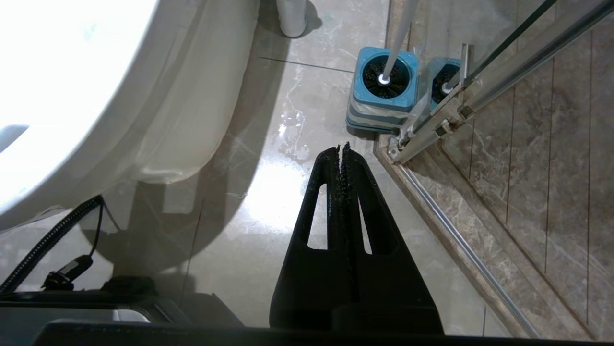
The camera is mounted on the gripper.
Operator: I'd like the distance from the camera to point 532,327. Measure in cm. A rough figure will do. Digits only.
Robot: 55
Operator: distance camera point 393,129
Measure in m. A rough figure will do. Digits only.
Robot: 0.60
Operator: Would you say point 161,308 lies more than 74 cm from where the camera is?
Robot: no
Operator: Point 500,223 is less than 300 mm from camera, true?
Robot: no
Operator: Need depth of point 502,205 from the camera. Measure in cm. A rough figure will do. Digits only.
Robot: 62
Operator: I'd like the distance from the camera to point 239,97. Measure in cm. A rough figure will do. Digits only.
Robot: 68
